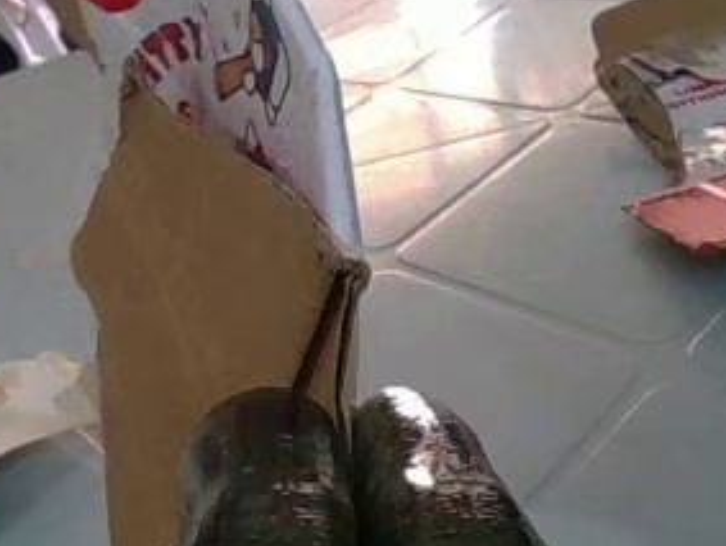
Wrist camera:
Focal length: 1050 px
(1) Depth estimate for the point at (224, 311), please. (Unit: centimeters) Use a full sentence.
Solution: The point at (224, 311) sits 13.1 cm from the camera.
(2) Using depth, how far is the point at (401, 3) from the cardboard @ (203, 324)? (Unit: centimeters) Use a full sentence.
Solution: The distance of the point at (401, 3) from the cardboard @ (203, 324) is about 52.4 cm.
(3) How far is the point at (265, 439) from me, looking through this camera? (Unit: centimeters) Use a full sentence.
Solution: In this image, the depth of the point at (265, 439) is roughly 8.1 cm.
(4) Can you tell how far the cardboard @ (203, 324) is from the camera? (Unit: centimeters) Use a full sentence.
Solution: The z-distance from the camera to the cardboard @ (203, 324) is 14.0 cm.
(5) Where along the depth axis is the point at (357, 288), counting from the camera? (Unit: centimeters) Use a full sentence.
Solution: From the lens, the point at (357, 288) is about 10.0 cm away.
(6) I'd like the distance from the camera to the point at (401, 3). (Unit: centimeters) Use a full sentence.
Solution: From where the picture was taken, the point at (401, 3) is about 63.5 cm away.
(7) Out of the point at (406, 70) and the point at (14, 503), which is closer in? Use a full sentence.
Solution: The nearer to the camera, of the point at (406, 70) and the point at (14, 503), is the point at (14, 503).
